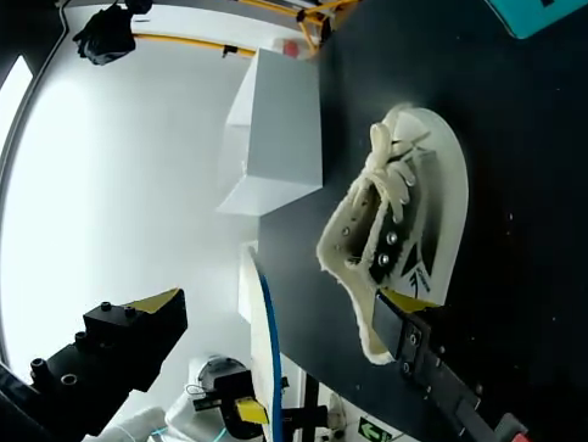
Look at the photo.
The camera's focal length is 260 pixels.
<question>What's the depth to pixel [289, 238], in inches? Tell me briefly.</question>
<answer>Looking through the camera, pixel [289, 238] is about 22.8 inches away.</answer>
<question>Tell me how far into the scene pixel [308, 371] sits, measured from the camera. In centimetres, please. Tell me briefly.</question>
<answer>In camera coordinates, pixel [308, 371] has a depth of 43.8 centimetres.</answer>
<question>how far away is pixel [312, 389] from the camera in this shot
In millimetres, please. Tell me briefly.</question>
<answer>Looking through the camera, pixel [312, 389] is about 1675 millimetres away.</answer>
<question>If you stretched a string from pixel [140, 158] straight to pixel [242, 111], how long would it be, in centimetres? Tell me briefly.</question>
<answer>The direct distance between pixel [140, 158] and pixel [242, 111] works out to 112.0 centimetres.</answer>
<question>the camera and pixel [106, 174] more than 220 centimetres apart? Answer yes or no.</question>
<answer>no</answer>
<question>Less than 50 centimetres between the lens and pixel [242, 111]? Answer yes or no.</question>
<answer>no</answer>
